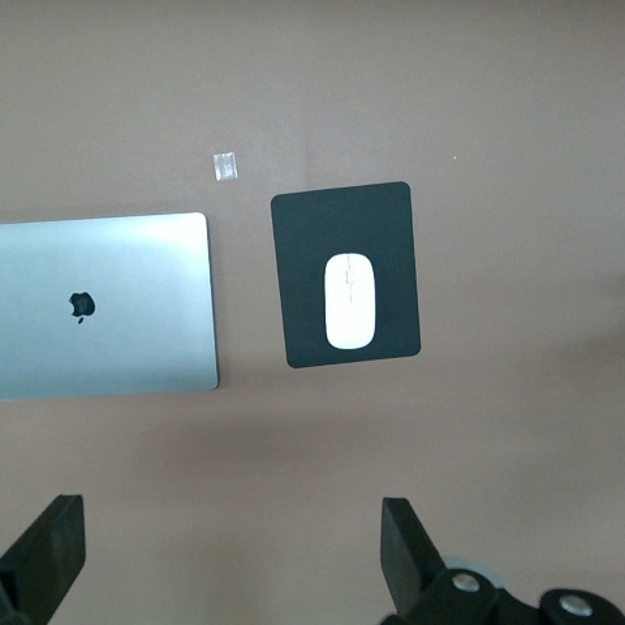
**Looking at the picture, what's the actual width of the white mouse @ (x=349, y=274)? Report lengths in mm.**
About 57 mm, judging by the image.

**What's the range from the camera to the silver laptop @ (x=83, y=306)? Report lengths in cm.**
Close to 59.5 cm.

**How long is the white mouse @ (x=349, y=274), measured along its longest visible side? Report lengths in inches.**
It measures roughly 4.4 in.

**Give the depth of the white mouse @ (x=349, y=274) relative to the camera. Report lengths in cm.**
About 59.2 cm.

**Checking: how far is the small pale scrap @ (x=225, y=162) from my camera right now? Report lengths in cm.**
About 57.9 cm.

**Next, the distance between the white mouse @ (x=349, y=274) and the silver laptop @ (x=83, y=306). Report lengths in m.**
Roughly 0.315 m.

